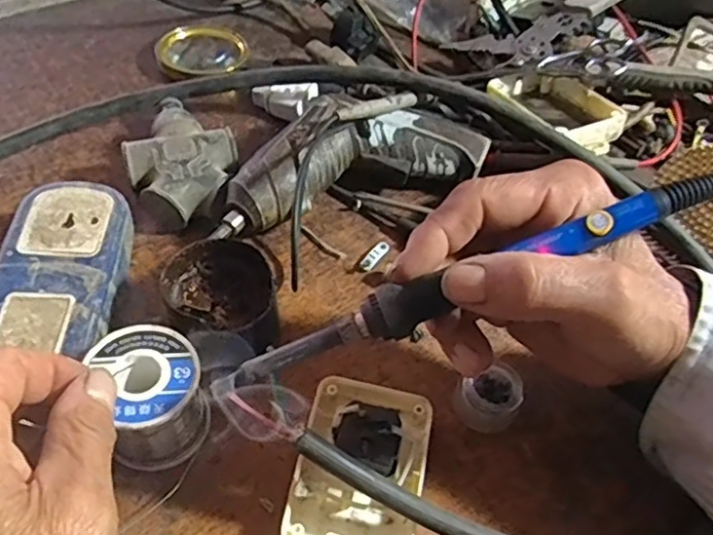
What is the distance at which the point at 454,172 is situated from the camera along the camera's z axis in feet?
1.369

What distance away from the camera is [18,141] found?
16.13 inches

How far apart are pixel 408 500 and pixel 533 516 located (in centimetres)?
7.2

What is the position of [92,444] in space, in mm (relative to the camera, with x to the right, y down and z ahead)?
(-92, 62, 213)

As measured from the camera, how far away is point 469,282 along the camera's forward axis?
0.230 metres

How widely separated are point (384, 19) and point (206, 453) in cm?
40.3

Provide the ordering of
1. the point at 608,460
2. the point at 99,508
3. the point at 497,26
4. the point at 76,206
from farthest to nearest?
the point at 497,26, the point at 76,206, the point at 608,460, the point at 99,508

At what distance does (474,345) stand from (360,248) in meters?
0.151

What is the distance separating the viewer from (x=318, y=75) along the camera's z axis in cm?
44.0

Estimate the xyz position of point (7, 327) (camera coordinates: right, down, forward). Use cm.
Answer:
(-17.0, 3.0, 30.4)

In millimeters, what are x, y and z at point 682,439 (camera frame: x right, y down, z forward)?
(140, 74, 263)

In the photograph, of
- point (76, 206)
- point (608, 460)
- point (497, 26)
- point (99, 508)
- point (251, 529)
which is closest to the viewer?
point (99, 508)

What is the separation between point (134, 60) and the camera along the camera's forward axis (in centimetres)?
49.5

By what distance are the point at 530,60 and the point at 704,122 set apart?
0.444 ft

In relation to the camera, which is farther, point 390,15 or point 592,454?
point 390,15

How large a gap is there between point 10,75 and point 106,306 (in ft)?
0.837

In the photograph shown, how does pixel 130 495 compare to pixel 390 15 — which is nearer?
pixel 130 495

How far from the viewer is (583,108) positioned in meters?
0.469

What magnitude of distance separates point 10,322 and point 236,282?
11.2 cm

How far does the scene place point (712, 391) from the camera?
0.249 m

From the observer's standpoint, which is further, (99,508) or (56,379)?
(56,379)

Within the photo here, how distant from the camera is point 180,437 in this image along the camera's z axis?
299mm

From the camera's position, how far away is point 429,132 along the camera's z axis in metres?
0.416
